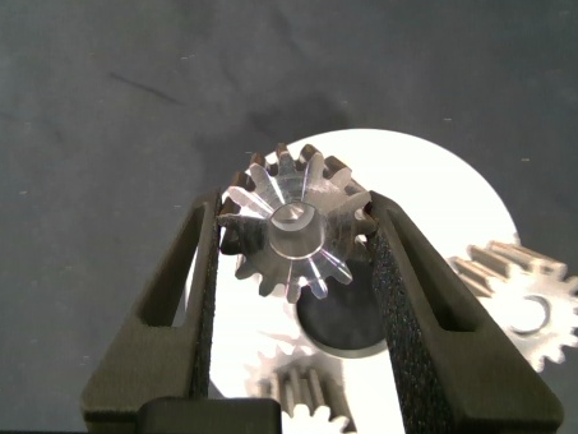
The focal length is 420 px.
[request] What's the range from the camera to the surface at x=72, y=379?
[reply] 6.9 inches
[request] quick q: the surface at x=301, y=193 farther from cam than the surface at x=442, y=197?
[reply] no
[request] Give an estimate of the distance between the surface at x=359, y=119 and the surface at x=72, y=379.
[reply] 6.5 inches
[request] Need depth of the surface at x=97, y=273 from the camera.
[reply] 6.6 inches
